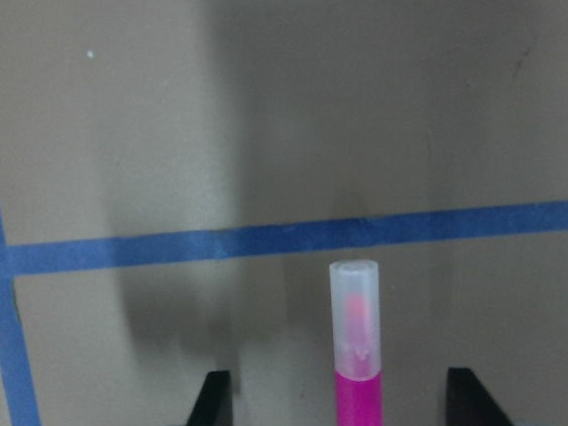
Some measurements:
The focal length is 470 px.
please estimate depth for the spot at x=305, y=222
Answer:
Maybe 0.152 m.
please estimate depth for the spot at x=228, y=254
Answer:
Maybe 0.154 m.
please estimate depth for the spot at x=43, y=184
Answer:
Maybe 0.149 m.
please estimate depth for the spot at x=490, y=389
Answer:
Maybe 0.163 m.
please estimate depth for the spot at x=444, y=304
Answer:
Maybe 0.158 m.
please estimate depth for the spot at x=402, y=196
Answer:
Maybe 0.151 m.
